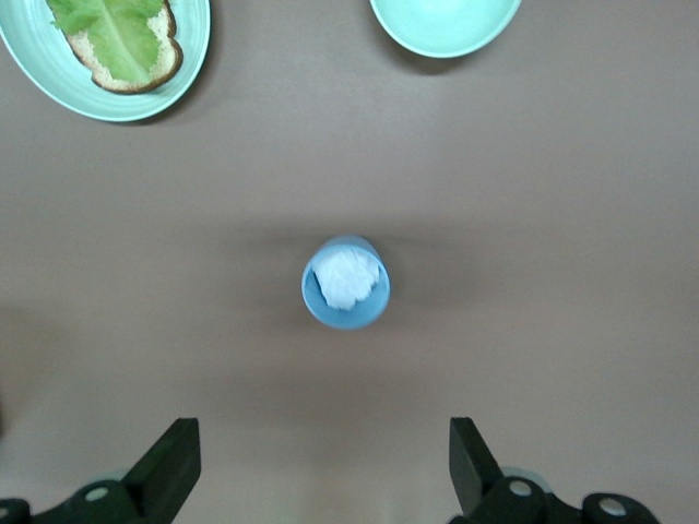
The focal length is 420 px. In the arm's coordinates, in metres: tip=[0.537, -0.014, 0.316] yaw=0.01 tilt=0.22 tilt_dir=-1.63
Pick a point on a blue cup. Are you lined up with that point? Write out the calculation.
Blue cup: pixel (367, 310)
Going straight down, the gripper lands at: (346, 247)
Offset right in the image ~ 0.020 m
Offset up in the image ~ -0.060 m
Image right, in the arm's axes = (cos(yaw), sin(yaw)) = (cos(0.01), sin(0.01)) = (1.000, 0.010)
Image up, in the arm's axes = (-sin(yaw), cos(yaw)) = (-0.010, 1.000)
Move = offset right * image right + offset up * image up = 0.020 * (1.000, 0.010) + (-0.060) * (-0.010, 1.000) = (0.021, -0.060) m
Goal = tip + move = (0.537, -0.014) + (0.021, -0.060) = (0.558, -0.074) m
Distance to move = sqrt(0.021**2 + (-0.060)**2) = 0.064 m
Lined up (within 0.02 m)? 0.064 >= 0.02, so no
